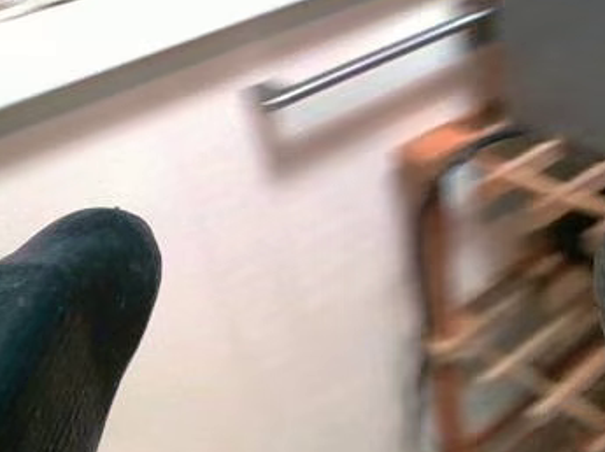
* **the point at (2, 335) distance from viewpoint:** 6.6 cm.
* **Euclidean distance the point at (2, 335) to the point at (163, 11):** 31.9 cm.
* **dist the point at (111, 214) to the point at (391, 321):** 49.9 cm.
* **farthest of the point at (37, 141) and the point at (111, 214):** The point at (37, 141).
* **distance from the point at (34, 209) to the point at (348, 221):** 21.9 cm.
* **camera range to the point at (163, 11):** 35.9 cm.
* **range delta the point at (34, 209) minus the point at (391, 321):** -21.0 cm.
